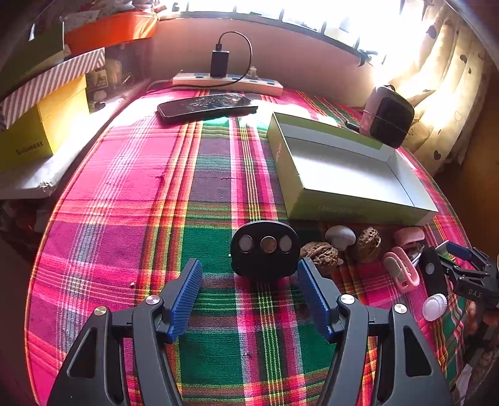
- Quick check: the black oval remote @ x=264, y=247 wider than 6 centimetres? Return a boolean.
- false
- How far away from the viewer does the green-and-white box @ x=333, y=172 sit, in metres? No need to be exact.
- 0.22 metres
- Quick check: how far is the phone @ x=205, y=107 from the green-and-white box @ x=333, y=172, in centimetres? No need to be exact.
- 21 centimetres
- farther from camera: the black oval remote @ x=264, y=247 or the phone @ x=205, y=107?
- the phone
